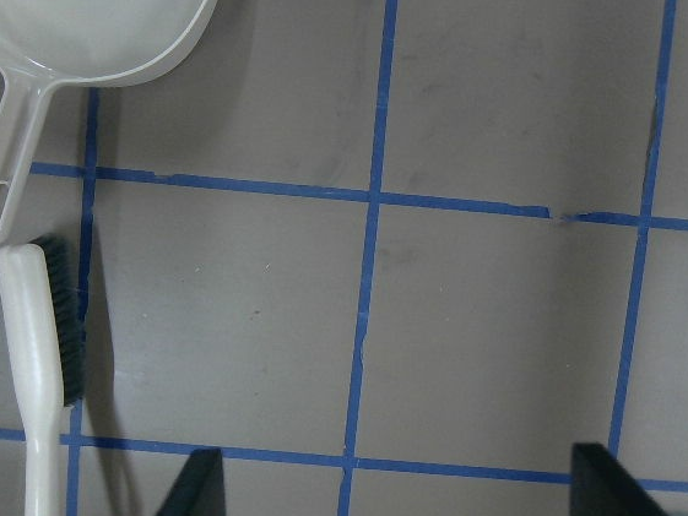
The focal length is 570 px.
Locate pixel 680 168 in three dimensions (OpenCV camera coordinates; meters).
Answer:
(0.294, -0.078, 0.493)

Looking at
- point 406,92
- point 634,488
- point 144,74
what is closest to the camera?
point 634,488

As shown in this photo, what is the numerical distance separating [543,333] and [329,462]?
224 millimetres

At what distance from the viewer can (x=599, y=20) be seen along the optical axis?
18.97 inches

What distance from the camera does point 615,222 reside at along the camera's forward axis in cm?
49.7

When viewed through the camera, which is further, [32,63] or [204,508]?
[32,63]

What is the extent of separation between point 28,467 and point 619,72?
0.59 metres

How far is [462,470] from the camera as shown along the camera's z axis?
51.6cm

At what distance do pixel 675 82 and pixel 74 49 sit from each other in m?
0.51

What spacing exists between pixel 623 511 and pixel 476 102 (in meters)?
0.42

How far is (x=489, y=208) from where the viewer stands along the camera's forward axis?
0.50 metres

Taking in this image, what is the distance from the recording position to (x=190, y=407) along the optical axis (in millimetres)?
511

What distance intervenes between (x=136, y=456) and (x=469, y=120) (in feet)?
1.37

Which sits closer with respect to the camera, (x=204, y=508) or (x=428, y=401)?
(x=204, y=508)

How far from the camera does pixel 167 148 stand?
19.29 inches

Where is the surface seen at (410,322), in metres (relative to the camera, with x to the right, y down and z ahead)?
(0.059, 0.058, 0.505)

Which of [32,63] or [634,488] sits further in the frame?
[32,63]

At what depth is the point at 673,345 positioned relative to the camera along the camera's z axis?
1.663 feet

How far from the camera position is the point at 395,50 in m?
0.48

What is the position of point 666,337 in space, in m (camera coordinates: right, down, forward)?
(0.289, 0.072, 0.506)

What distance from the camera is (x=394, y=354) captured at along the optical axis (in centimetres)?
50.7

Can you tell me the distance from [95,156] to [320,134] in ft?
0.64

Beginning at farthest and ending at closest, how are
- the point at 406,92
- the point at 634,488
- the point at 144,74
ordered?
the point at 406,92 → the point at 144,74 → the point at 634,488
